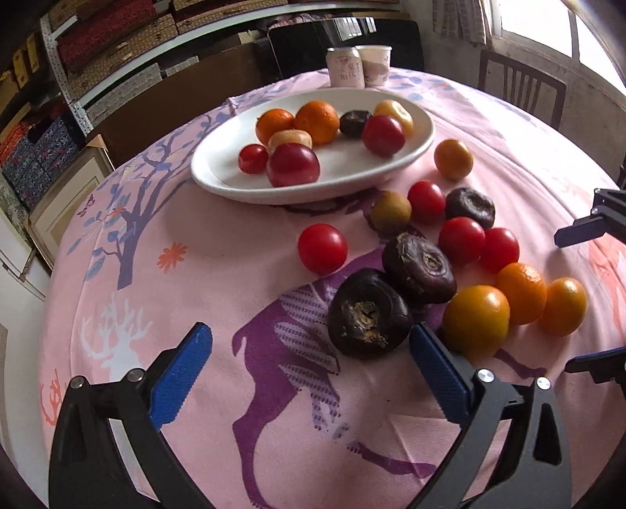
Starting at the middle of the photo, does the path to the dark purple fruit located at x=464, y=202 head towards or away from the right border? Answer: towards
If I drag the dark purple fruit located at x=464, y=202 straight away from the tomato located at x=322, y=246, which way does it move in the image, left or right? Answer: right
